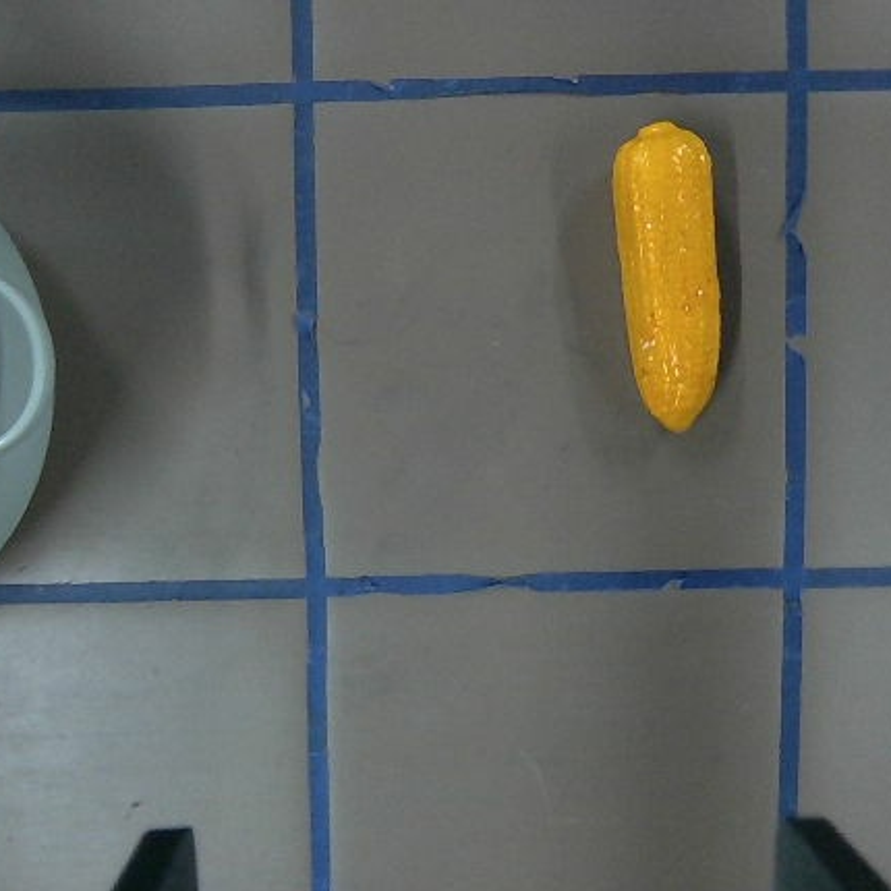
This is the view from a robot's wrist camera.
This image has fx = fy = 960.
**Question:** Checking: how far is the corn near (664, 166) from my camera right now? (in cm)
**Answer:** Approximately 42.4 centimetres

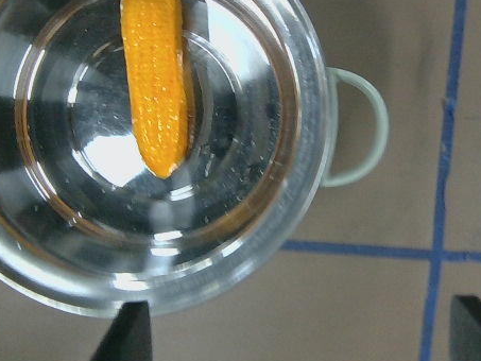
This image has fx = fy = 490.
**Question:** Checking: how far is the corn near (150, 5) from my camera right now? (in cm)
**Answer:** Approximately 32.3 centimetres

